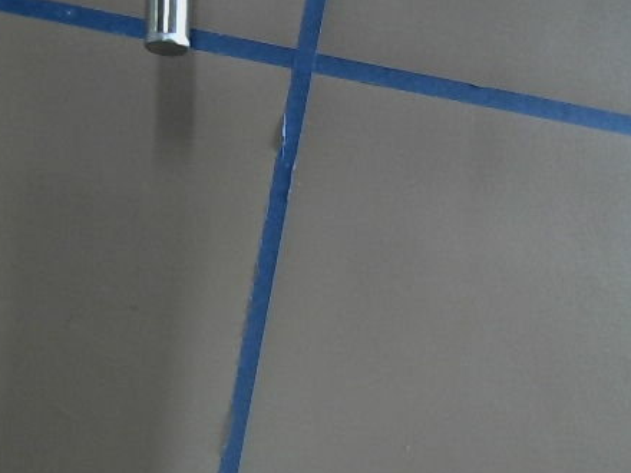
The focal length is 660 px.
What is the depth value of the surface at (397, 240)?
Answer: The camera is 34.2 centimeters from the surface at (397, 240).
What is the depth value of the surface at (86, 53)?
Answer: The camera is 33.2 centimeters from the surface at (86, 53).
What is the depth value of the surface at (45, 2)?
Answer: The camera is 32.9 centimeters from the surface at (45, 2).
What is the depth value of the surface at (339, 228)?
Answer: The camera is 34.1 centimeters from the surface at (339, 228).
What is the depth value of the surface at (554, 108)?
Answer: The camera is 34.3 centimeters from the surface at (554, 108).
